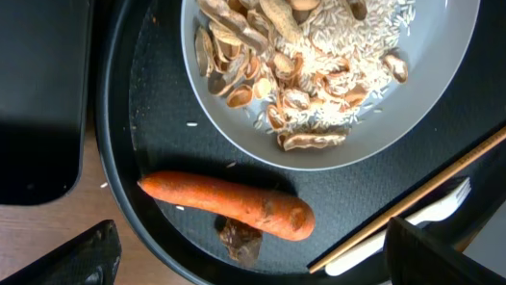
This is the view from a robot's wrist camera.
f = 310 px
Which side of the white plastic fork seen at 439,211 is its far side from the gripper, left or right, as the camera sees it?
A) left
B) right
B
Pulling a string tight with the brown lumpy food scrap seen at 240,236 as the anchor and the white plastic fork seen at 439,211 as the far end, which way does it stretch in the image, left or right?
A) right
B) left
A
